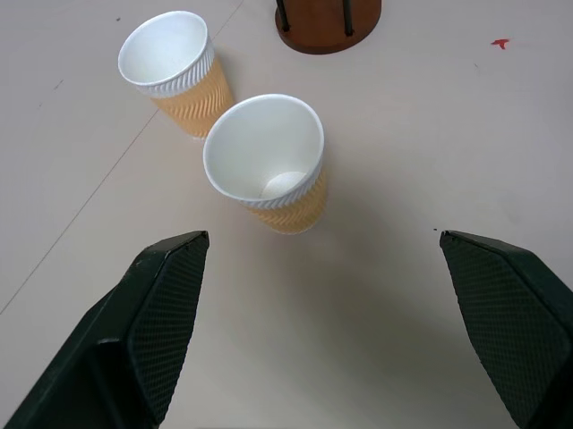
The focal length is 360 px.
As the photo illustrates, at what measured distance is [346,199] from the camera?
0.282 m

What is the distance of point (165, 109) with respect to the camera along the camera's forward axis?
0.916ft

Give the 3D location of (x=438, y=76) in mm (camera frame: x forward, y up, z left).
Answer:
(301, 120, -130)

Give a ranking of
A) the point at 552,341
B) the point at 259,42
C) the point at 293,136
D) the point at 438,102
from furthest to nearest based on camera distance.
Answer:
the point at 259,42
the point at 438,102
the point at 293,136
the point at 552,341

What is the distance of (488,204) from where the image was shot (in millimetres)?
256

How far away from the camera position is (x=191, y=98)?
26.6 centimetres

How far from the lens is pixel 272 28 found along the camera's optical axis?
36.7 centimetres

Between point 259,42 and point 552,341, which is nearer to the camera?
point 552,341

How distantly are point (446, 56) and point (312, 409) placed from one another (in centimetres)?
30.4

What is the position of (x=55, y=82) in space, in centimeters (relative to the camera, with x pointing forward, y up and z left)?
(41.8, 16.1, 27.7)

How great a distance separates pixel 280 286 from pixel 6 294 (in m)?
0.269

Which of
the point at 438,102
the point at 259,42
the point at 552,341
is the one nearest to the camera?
the point at 552,341

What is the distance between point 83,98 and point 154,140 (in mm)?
124

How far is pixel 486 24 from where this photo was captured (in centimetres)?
30.5

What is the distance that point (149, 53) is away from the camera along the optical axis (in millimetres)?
280

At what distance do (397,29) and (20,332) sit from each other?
1.455ft

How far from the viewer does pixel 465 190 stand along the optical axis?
26.4 cm

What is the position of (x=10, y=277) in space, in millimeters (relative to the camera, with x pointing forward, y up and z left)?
(336, -60, 266)

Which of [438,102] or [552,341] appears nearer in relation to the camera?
[552,341]

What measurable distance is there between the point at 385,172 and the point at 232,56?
206 millimetres

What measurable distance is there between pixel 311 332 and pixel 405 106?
7.92 inches

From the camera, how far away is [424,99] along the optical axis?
0.296 meters

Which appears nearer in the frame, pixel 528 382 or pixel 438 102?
pixel 528 382
